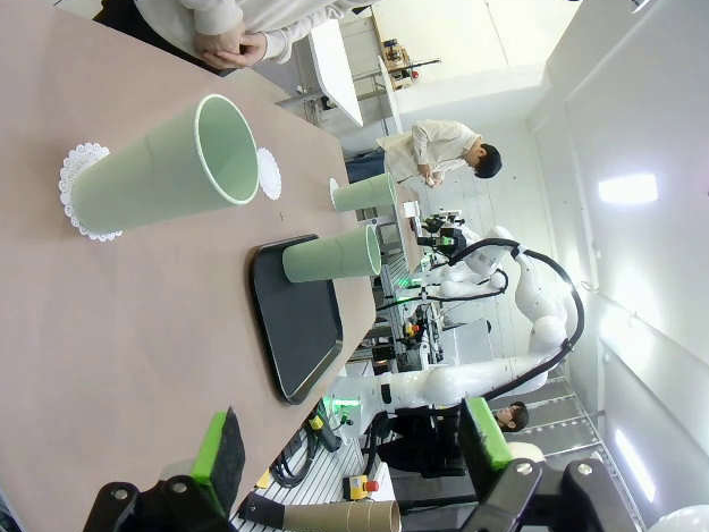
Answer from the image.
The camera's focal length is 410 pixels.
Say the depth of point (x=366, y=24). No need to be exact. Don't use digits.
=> Four hundred sixteen centimetres.
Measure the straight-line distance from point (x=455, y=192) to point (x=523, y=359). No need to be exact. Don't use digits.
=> Four hundred thirty-six centimetres.
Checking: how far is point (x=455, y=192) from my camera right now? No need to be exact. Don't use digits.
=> Five hundred eighteen centimetres.
